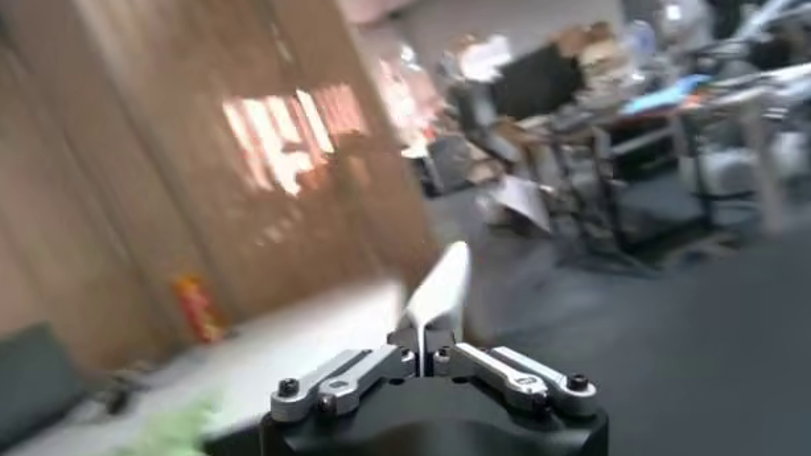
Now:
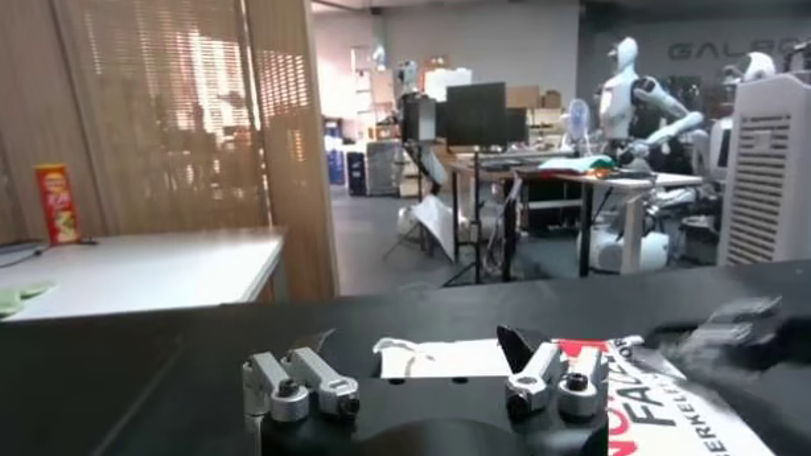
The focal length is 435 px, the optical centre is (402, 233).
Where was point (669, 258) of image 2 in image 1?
[810, 156]
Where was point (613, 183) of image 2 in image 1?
[720, 103]
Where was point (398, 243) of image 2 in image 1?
[489, 235]
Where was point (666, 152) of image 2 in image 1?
[767, 41]
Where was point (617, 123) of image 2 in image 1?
[695, 31]
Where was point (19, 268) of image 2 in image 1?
[189, 380]
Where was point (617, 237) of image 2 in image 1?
[736, 154]
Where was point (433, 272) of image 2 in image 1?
[538, 253]
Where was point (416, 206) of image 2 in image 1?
[495, 191]
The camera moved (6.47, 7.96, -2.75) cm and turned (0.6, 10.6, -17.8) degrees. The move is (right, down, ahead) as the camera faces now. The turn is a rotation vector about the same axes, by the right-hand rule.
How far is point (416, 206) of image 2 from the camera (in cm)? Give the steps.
Same point in image 1: (495, 191)
Lens distortion: small
Without the rotation = (495, 191) rotated by (-0.6, -10.6, 17.8) degrees = (422, 214)
Parallax in y = 214 - 206 = 8 px, too small to triangulate
Estimated depth ~ 352.8 cm
